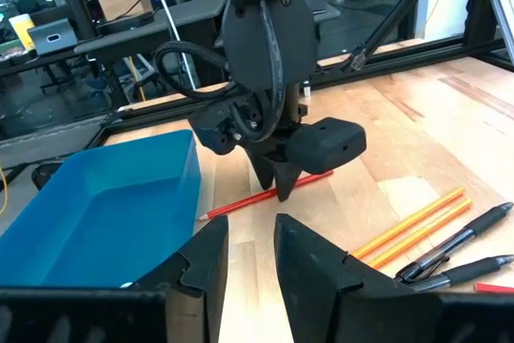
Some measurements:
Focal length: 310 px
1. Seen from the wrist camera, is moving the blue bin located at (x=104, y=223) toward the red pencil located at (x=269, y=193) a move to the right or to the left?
right
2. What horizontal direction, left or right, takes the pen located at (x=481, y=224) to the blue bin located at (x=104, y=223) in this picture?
left
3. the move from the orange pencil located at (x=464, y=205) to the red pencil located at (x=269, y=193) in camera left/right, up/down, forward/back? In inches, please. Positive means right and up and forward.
[-6.5, 0.2, 3.3]
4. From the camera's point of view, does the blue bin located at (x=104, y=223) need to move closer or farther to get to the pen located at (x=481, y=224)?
closer
